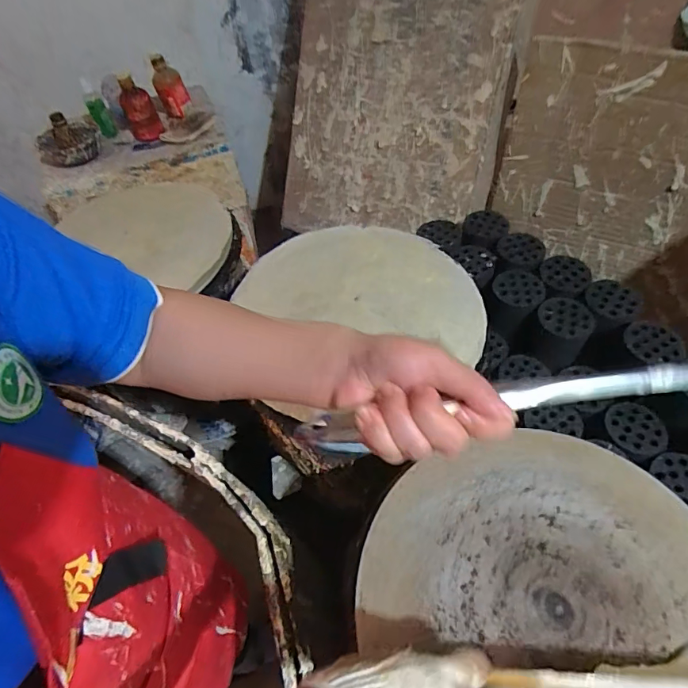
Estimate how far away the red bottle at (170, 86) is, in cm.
108.3
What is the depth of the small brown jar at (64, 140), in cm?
102.5
